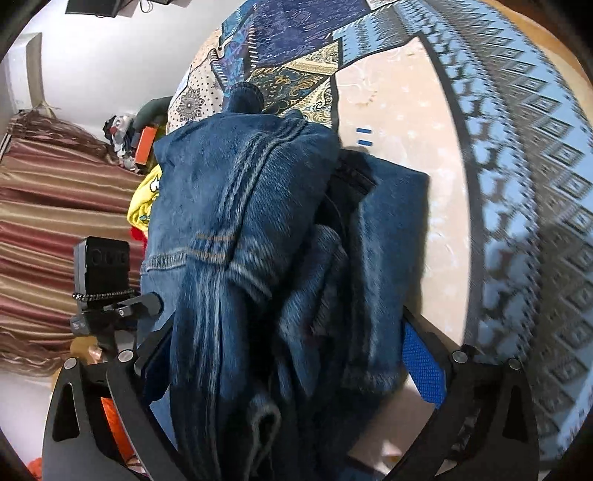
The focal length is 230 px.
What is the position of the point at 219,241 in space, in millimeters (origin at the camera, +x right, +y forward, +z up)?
(-25, 81, 1)

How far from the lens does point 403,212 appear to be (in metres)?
0.092

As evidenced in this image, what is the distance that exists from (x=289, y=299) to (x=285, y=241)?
21 mm

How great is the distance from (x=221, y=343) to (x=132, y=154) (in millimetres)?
1943

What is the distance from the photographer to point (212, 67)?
0.390 meters

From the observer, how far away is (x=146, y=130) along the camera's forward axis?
1.180 m

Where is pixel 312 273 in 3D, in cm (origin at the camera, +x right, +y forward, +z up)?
(0.9, 8.5, -1.1)

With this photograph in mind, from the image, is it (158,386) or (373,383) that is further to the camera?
(373,383)

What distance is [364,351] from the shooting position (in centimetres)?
8.8

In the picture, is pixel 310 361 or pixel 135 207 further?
pixel 135 207

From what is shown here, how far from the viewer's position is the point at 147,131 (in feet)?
3.892

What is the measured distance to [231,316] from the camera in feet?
0.241

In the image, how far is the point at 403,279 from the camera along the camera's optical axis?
0.289 ft

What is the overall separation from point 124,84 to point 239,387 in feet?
6.475

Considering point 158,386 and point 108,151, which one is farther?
point 108,151

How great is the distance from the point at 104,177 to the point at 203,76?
1676 mm

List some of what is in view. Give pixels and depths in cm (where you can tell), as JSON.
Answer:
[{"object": "jeans", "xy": [241, 222], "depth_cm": 8.2}, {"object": "bed cover", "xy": [400, 111]}, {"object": "yellow cloth", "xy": [145, 204], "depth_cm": 54.8}]

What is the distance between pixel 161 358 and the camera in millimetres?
70
